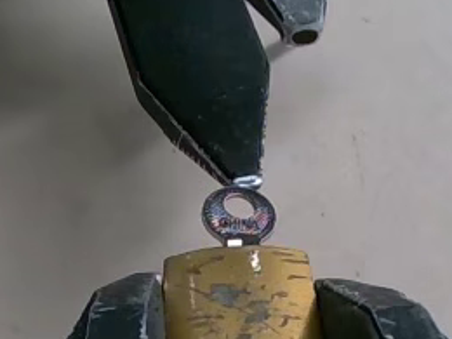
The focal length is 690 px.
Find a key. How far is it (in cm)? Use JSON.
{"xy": [239, 219], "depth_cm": 12.6}
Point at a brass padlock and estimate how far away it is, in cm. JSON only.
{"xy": [239, 301], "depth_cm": 10.1}
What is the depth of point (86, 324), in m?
0.085
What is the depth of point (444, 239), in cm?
25.3
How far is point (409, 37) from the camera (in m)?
0.316
